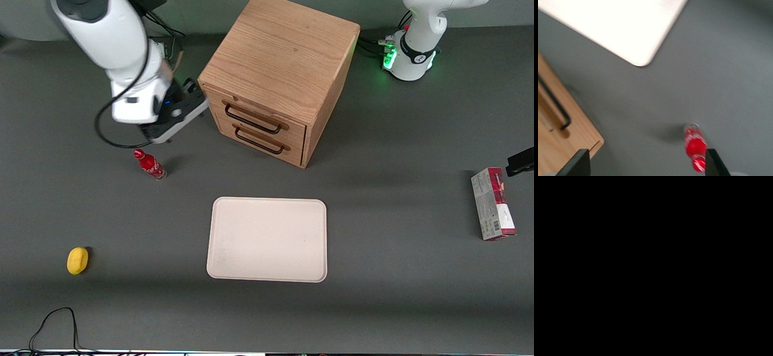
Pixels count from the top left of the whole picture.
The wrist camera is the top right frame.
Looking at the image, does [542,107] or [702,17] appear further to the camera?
[702,17]

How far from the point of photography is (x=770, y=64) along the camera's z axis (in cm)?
52.4

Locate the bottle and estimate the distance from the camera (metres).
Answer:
(694,147), 0.448 metres

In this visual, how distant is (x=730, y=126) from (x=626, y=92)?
0.313 meters

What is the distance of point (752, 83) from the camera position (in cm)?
53.6

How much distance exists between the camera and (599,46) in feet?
1.824

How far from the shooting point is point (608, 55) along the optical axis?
0.558 metres

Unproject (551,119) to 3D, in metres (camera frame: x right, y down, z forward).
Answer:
(-0.238, 0.073, 0.450)

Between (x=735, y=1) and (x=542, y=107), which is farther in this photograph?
(x=735, y=1)

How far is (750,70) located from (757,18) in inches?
5.46

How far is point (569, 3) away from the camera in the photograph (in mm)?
542

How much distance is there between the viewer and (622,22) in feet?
1.767

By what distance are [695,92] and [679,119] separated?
0.304 feet

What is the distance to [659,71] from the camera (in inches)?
21.81

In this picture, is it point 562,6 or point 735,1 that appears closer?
point 735,1

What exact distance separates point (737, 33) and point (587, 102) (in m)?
0.470

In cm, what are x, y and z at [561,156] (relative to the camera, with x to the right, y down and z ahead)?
(-19.8, 14.5, 41.5)

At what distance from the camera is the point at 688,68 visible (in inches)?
21.46
